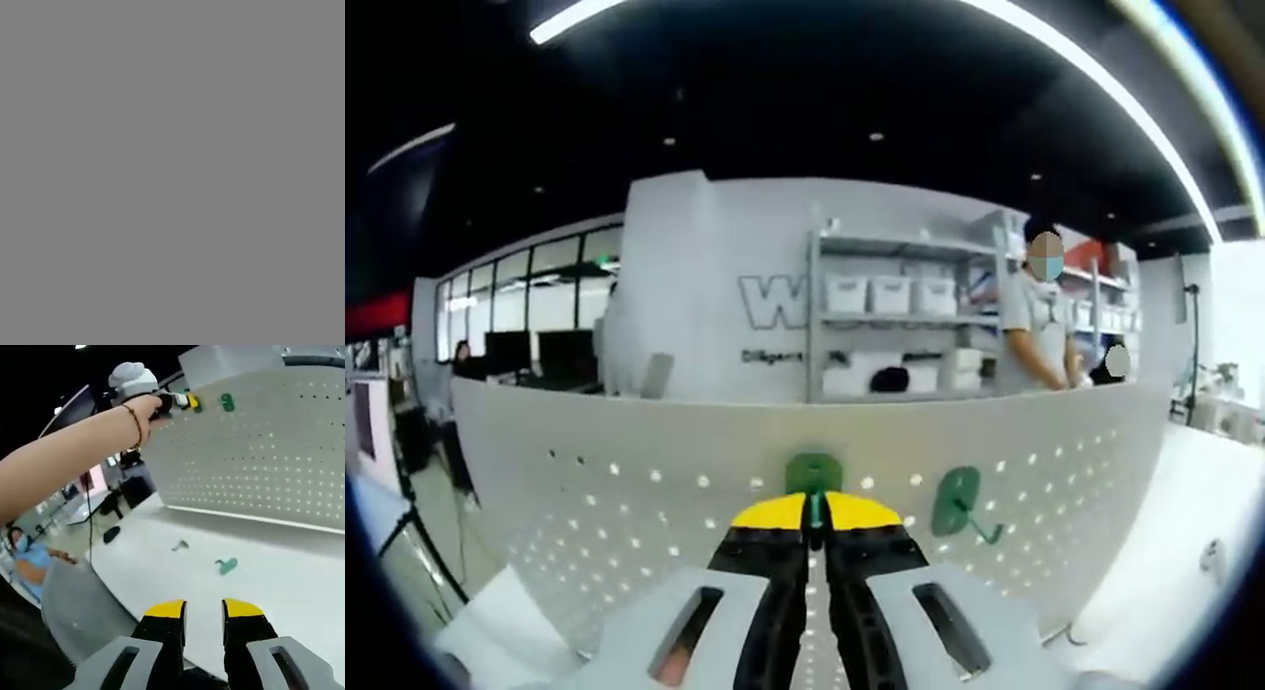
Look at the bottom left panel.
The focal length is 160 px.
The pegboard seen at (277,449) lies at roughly ten inches from the camera.
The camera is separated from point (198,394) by twelve inches.
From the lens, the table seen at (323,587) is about seven inches away.
